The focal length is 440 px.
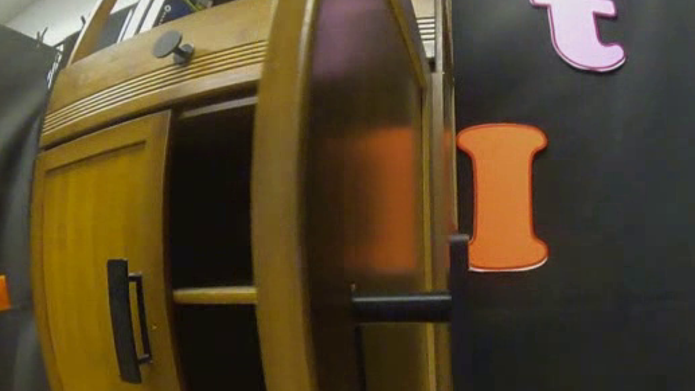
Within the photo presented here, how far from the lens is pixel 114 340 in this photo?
1.312 feet

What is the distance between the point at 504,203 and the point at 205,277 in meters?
0.55

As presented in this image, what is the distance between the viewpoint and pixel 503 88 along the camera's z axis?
2.646ft

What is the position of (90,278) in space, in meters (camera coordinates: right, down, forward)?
(-0.329, 0.091, 0.466)

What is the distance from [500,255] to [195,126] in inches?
23.00

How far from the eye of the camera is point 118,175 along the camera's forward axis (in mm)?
475

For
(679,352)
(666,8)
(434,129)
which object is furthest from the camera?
(666,8)

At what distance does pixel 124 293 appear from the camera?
1.334 feet

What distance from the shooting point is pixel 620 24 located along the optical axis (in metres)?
0.77

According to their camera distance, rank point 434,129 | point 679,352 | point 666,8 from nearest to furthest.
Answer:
point 434,129
point 679,352
point 666,8

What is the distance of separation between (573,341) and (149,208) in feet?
2.48

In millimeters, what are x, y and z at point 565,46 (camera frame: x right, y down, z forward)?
(425, -386, 789)

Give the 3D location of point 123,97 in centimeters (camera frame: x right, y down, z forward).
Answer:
(-29.6, -15.8, 49.7)

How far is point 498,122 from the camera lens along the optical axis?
798 millimetres

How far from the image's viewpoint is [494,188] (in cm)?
78.2

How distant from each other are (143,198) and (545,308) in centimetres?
70.3

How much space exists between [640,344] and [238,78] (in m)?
0.84

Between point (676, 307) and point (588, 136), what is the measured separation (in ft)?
1.40

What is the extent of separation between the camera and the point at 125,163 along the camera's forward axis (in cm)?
47.4

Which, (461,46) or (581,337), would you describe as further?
(461,46)

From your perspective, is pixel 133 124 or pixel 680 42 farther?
pixel 680 42

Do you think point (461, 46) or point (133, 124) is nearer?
point (133, 124)

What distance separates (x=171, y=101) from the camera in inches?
18.37
